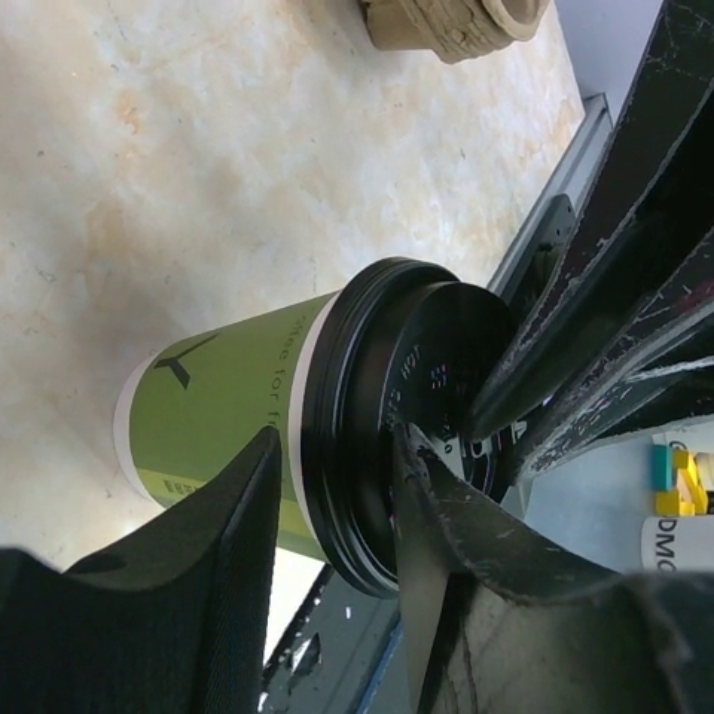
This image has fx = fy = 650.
What's the approach-axis offset to the green paper cup at <369, 357> from the fingertips (m)? Answer: Estimated 0.014 m.
Q: lateral offset of the green paper cup at <369, 357> from the end effector's fingertips. (Unit: m) Answer: Something like 0.008 m to the right.
